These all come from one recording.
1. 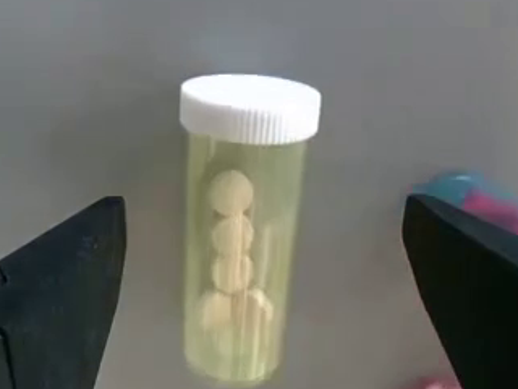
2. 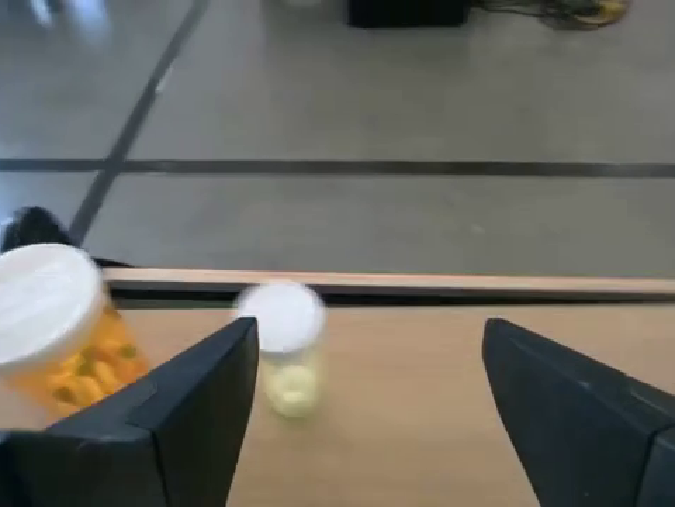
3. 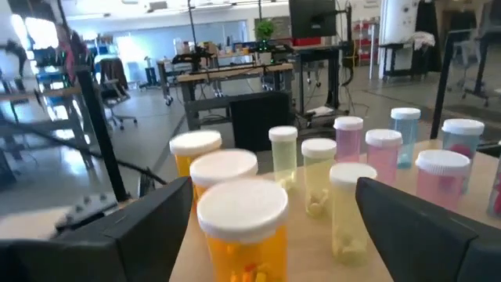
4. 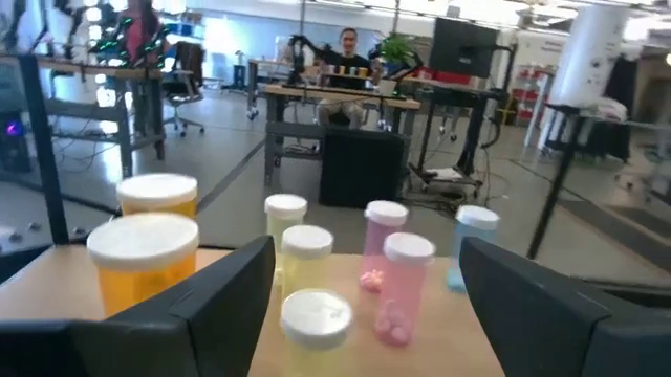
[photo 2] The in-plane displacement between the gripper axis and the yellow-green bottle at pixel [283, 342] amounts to 0.025 meters left and 0.015 meters down.
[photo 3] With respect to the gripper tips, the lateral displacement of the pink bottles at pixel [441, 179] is 0.109 meters right.
